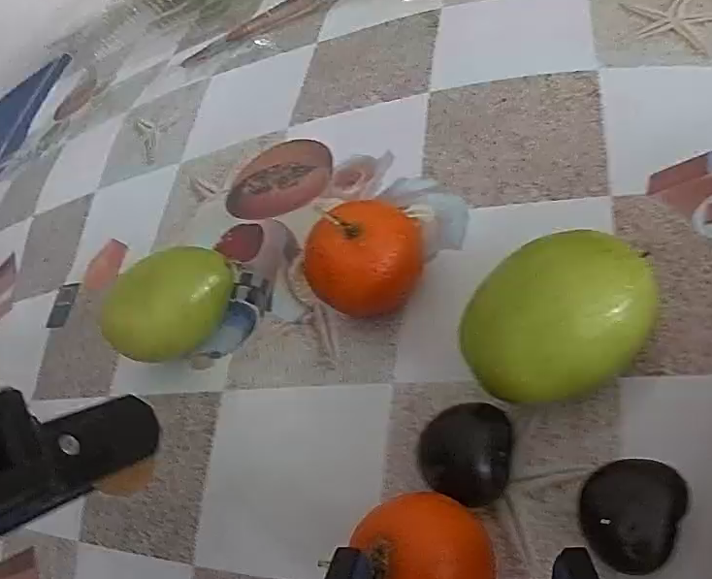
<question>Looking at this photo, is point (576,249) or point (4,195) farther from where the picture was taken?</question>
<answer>point (4,195)</answer>
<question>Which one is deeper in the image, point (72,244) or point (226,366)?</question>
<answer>point (72,244)</answer>
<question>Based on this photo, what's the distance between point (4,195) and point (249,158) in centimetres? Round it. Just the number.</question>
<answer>26</answer>
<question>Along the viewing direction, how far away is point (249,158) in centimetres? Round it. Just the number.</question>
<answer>27</answer>
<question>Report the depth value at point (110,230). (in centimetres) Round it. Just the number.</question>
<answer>30</answer>
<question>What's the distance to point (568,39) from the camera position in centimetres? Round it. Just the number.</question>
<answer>22</answer>
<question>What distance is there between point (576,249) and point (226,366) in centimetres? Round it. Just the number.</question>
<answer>13</answer>
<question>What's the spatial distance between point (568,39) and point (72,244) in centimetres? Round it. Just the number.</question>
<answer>27</answer>
